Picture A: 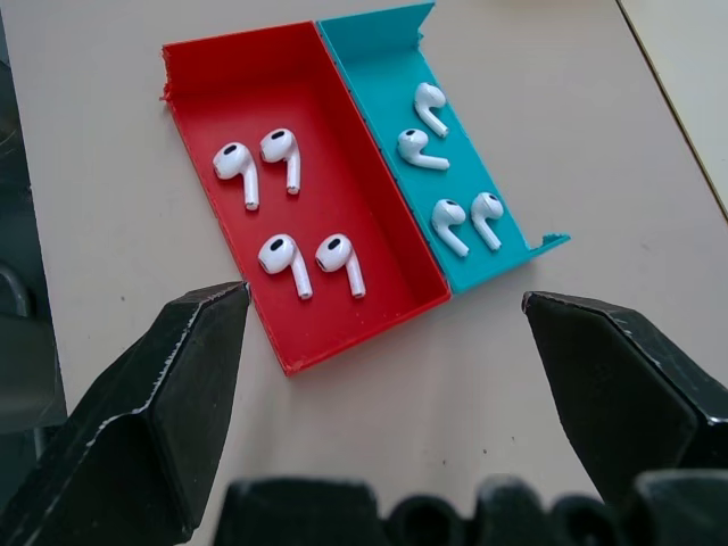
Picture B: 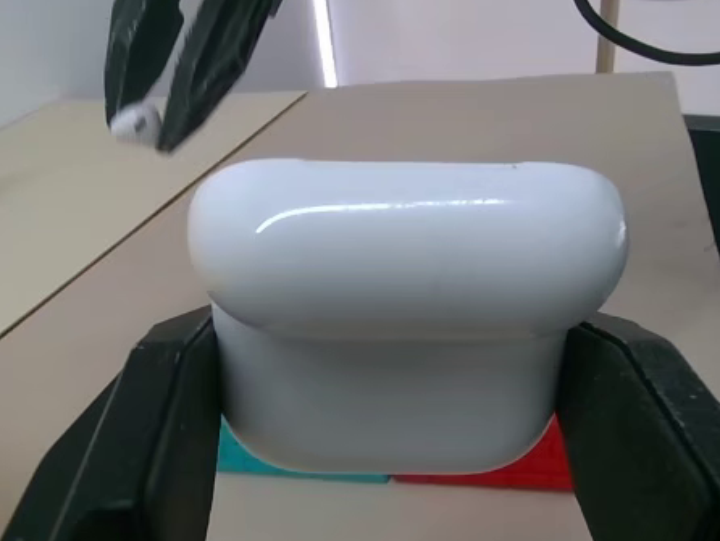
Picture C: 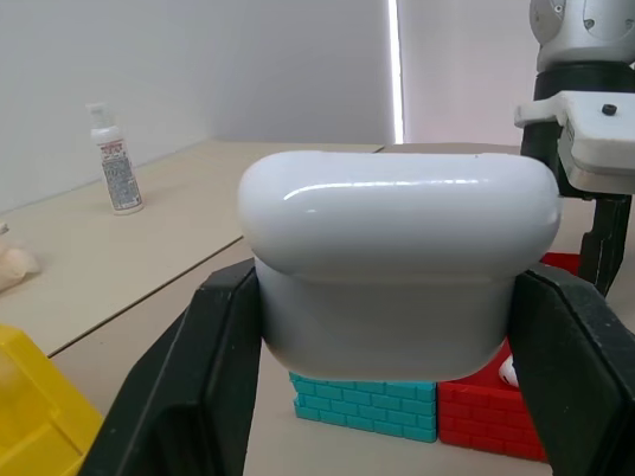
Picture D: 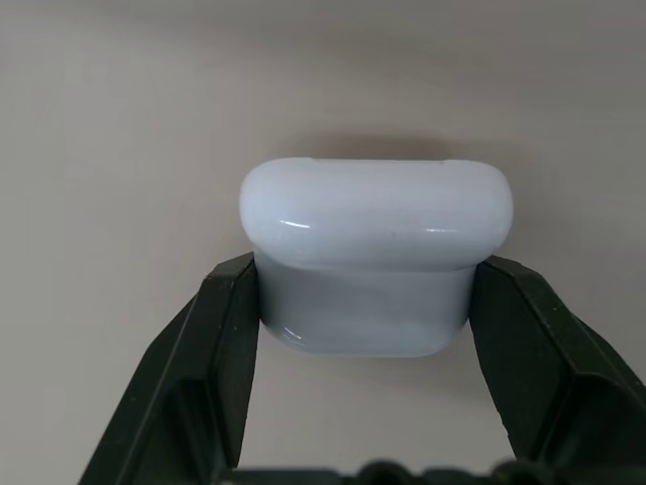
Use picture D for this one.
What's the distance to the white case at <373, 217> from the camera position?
2.9 inches
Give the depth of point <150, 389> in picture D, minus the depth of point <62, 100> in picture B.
-32.4 inches
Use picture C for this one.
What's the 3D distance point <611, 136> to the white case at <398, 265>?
5.8 inches
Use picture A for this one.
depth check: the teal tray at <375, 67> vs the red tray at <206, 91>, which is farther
the teal tray
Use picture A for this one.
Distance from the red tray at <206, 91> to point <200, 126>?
0.7 inches
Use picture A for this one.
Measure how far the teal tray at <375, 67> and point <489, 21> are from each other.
4.0 inches
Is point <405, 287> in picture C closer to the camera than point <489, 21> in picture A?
yes
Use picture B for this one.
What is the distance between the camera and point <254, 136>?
25.9 inches
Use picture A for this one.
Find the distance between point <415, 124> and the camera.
9.8 inches
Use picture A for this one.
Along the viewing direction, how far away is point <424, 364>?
8.4 inches
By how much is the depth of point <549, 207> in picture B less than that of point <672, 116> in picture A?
9.6 inches
